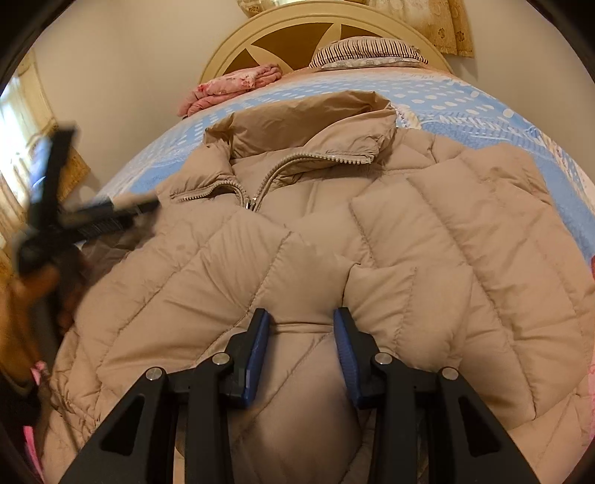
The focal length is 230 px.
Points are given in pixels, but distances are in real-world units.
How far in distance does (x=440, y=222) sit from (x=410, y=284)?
44 millimetres

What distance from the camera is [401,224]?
4.66 inches

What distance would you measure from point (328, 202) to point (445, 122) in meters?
0.27

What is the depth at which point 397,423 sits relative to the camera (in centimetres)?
4.5

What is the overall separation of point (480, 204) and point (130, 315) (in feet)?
0.81

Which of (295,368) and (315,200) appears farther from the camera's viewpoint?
(315,200)

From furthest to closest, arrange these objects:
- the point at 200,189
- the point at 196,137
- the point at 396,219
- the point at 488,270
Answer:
the point at 196,137 > the point at 200,189 > the point at 396,219 > the point at 488,270

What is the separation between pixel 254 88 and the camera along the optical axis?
3.078 ft

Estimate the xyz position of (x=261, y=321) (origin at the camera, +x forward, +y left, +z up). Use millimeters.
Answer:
(106, 18, -31)

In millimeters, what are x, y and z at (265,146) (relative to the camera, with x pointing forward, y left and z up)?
(271, 45, 142)

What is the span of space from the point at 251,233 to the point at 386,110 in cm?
19.7

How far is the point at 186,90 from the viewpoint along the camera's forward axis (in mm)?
1437

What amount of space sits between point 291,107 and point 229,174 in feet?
0.36

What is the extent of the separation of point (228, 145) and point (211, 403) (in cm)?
30.7

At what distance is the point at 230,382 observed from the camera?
2.65 inches

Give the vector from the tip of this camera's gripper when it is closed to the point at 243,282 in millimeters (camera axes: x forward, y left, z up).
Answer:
(5, 35, 21)

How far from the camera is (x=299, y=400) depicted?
80mm

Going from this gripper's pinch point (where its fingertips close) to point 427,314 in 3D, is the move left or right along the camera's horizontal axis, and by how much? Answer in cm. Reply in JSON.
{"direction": "right", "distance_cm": 5.5}

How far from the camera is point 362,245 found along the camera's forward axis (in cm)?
12.3

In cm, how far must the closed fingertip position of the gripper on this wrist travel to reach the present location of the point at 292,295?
1.9

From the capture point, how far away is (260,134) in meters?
0.26

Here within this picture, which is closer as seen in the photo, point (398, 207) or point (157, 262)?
point (398, 207)

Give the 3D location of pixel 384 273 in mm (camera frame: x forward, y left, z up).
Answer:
(108, -42, -9)

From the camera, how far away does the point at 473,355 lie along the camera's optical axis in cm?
6.5

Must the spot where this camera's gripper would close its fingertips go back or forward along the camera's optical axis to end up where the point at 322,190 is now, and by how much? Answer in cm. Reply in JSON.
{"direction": "forward", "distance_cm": 5.2}

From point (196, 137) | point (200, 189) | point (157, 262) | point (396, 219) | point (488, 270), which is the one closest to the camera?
point (488, 270)

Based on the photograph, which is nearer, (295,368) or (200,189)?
(295,368)
